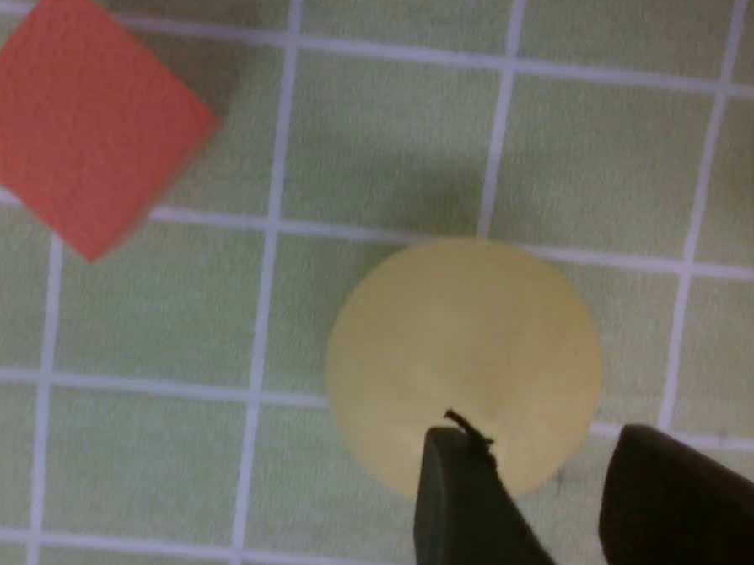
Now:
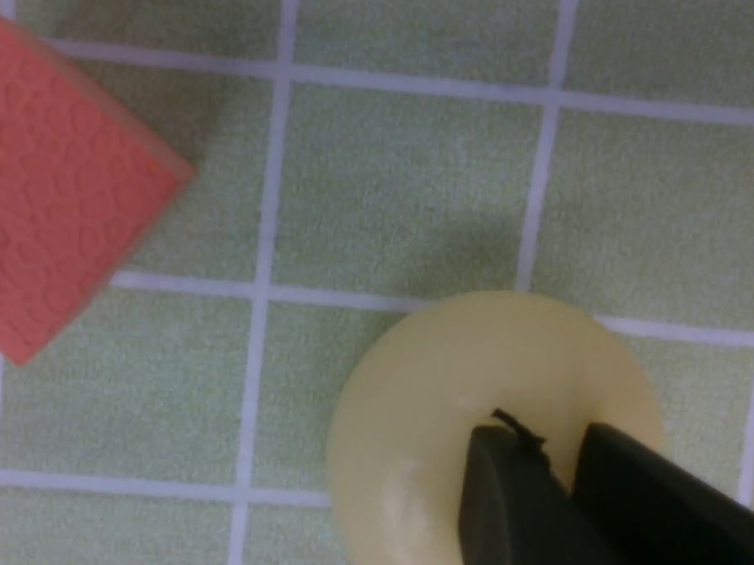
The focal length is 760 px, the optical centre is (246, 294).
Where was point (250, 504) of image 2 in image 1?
[261, 404]
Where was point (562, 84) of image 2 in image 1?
[517, 53]
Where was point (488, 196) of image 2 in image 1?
[457, 146]
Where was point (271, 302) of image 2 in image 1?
[280, 233]
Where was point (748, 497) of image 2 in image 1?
[672, 402]
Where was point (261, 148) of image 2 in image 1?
[272, 105]
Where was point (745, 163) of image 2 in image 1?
[666, 119]
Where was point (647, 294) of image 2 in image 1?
[587, 228]
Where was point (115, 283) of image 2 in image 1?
[154, 215]
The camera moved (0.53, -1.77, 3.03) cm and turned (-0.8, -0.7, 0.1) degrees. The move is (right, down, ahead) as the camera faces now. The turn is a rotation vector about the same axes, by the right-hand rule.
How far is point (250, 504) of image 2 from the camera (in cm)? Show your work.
Match in image 1: (261, 404)
Lens distortion: small
Corrected for the turn = (261, 404) rotated by (0.8, 0.7, -0.1) degrees = (270, 393)
Disparity in y = 393 - 504 = -111 px
Pixels from centre = 393 - 294 = 99 px
Depth = (focal length * move down - pixels from centre * move ahead) / disparity = (760 * (-1.77) - 99 * 3.03) / (-111) = (-1345.2 - 299.97) / (-111) = -1645.17 / (-111) = 14.8 cm
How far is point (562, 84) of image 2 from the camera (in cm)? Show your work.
Match in image 1: (517, 53)
Lens distortion: small
Corrected for the turn = (517, 53) rotated by (0.8, 0.7, -0.1) degrees = (528, 40)
Disparity in y = 40 - 84 = -44 px
Pixels from centre = 40 - 294 = -254 px
Depth = (focal length * move down - pixels from centre * move ahead) / disparity = (760 * (-1.77) - (-254) * 3.03) / (-44) = (-1345.2 - (-769.62)) / (-44) = -575.58 / (-44) = 13.1 cm
